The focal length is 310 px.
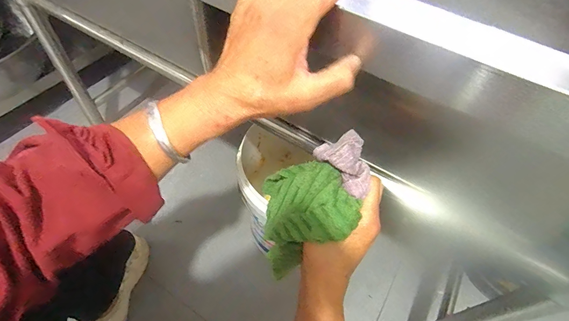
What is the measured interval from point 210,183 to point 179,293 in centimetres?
33.4

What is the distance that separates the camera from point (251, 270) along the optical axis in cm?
89.0

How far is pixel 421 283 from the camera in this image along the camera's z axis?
869 mm

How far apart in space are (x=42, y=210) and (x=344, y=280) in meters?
0.27

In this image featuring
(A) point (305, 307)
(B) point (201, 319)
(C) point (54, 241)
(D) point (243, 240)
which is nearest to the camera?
(C) point (54, 241)

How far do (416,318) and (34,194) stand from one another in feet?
2.97

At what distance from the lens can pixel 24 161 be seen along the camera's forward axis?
25.3cm

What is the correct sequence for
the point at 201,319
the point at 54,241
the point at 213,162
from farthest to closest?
1. the point at 213,162
2. the point at 201,319
3. the point at 54,241

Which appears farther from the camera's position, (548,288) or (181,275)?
(181,275)

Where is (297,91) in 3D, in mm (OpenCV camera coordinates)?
(10, -56, 253)

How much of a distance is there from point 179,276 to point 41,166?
28.21 inches

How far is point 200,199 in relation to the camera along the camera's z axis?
3.292ft

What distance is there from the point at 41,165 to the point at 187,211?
759mm

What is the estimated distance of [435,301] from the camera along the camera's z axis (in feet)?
2.76

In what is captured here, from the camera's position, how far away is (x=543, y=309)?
0.43 m

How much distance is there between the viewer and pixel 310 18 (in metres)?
0.24

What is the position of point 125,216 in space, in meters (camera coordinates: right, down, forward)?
(-0.142, 0.050, 0.281)

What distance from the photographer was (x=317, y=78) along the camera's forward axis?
25.6 centimetres

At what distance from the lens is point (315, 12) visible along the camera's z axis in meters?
0.24

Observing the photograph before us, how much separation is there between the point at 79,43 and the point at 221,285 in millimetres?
930

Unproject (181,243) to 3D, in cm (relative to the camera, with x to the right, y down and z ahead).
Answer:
(-30.7, 24.6, 93.9)

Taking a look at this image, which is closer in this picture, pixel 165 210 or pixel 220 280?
pixel 220 280

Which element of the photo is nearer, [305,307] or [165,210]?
[305,307]
